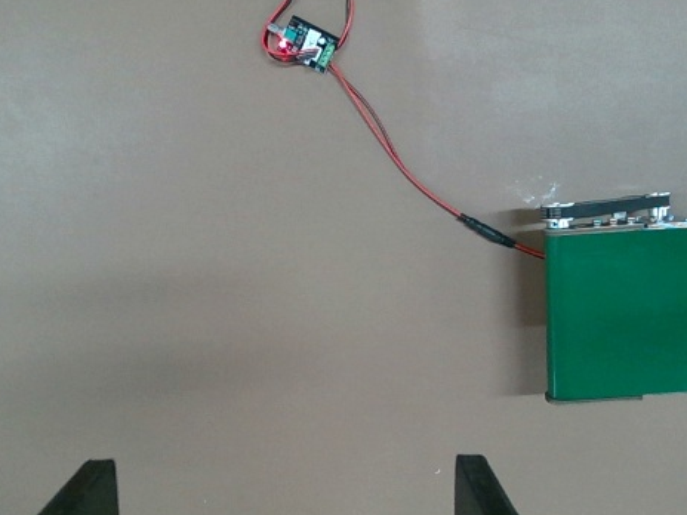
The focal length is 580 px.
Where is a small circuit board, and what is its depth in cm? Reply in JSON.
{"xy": [302, 36], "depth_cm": 52.6}
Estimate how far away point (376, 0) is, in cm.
52.8
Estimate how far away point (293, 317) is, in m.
0.577
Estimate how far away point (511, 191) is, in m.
0.551
